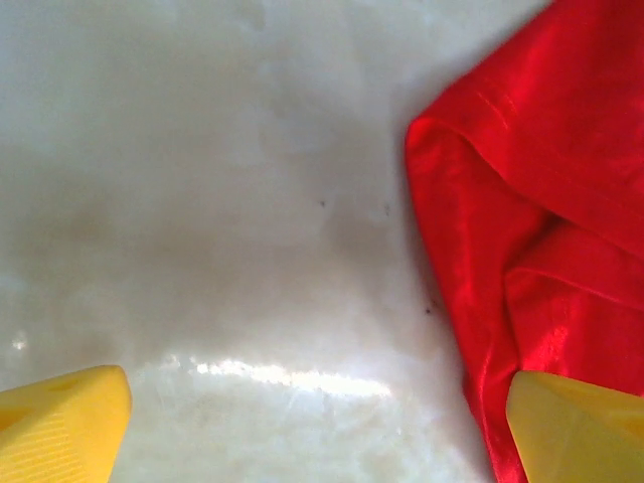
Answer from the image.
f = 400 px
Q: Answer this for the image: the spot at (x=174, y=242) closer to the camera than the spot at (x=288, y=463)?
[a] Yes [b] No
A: a
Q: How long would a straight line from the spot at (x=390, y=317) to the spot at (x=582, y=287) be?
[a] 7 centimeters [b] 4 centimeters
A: a
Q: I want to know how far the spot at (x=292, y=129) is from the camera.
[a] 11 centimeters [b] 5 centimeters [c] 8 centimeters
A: a
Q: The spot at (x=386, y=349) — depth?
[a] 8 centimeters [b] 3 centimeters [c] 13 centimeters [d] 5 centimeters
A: c
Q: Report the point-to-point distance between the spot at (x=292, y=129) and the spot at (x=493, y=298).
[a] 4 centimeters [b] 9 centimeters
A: b
